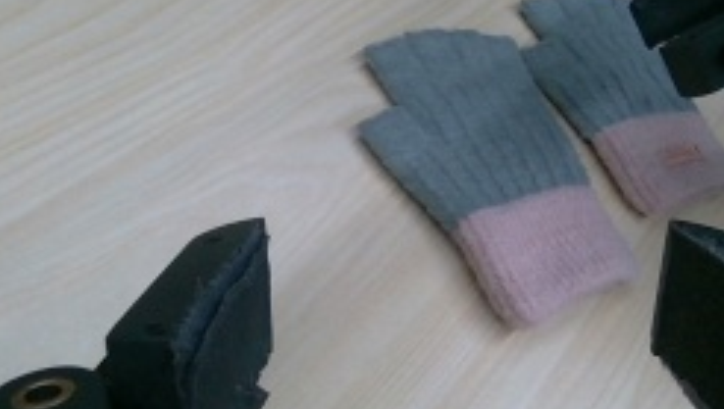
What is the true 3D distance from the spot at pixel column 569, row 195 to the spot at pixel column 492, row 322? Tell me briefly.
Roughly 2.9 inches in a straight line.
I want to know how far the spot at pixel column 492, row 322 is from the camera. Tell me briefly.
It's roughly 10.4 inches from the lens.
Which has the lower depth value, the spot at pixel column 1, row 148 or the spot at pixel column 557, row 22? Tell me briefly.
The spot at pixel column 1, row 148 is closer.
